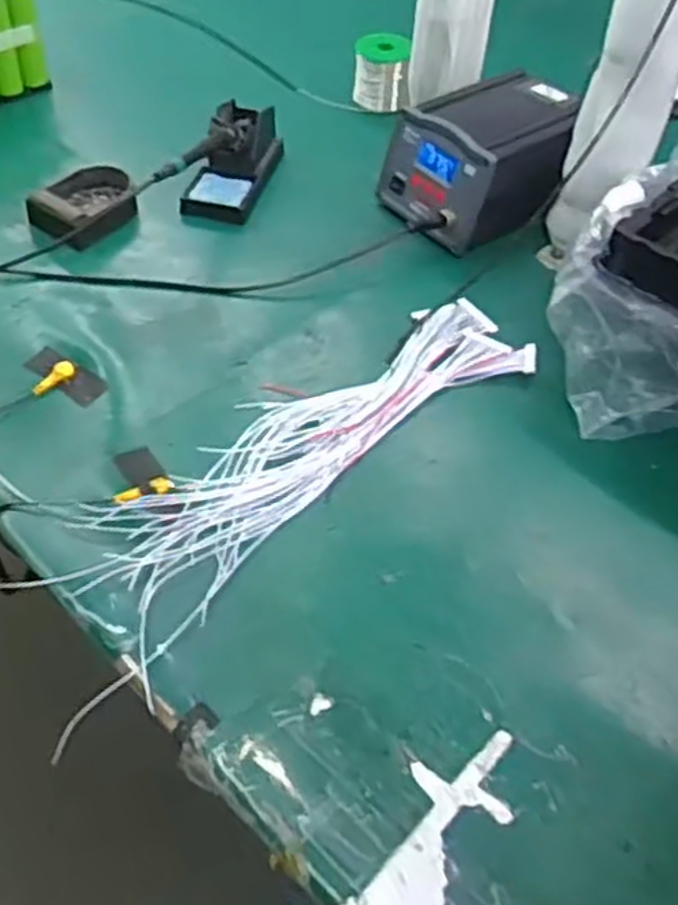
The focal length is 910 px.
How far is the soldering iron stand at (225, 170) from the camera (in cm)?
97.7
